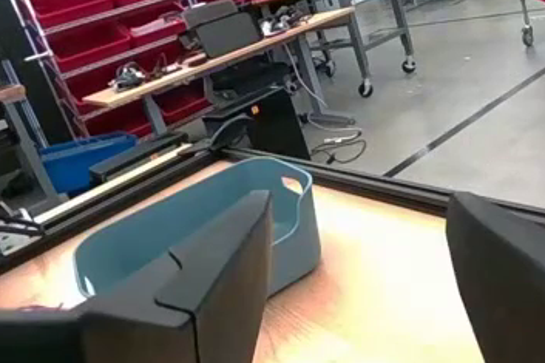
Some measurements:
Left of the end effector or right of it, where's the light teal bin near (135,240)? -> Left.
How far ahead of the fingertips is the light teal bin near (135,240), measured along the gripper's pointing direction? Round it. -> 0.28m.
